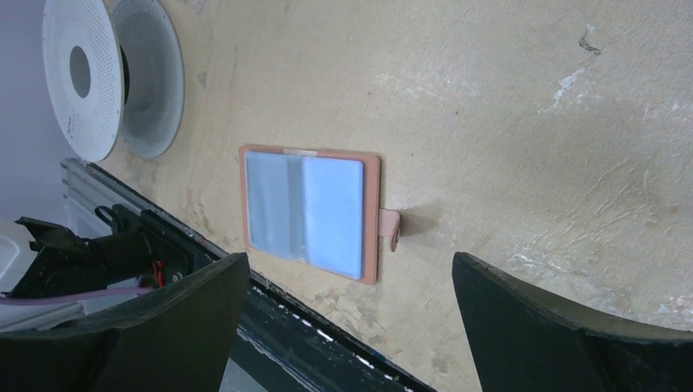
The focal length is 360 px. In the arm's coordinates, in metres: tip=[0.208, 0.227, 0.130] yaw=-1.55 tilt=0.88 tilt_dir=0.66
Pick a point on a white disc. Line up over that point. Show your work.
White disc: at (82, 67)
Where the gripper would land: (451, 218)
Gap right in the image ≈ -0.398 m
Gap up in the image ≈ 0.139 m
Image right, in the arm's axes = (cos(yaw), sin(yaw)) = (cos(-1.55), sin(-1.55)) = (0.021, -1.000)
Image up, in the arm's axes = (-sin(yaw), cos(yaw)) = (1.000, 0.021)
Move = gap right × image right + gap up × image up = -0.398 × (0.021, -1.000) + 0.139 × (1.000, 0.021) = (0.131, 0.401) m
New position = tip + move = (0.208, 0.227) + (0.131, 0.401) = (0.339, 0.628) m
Distance to move = √(0.131² + 0.401²) = 0.422 m
Lined up before the move (within 0.02 m)? 0.422 ≥ 0.02, so no
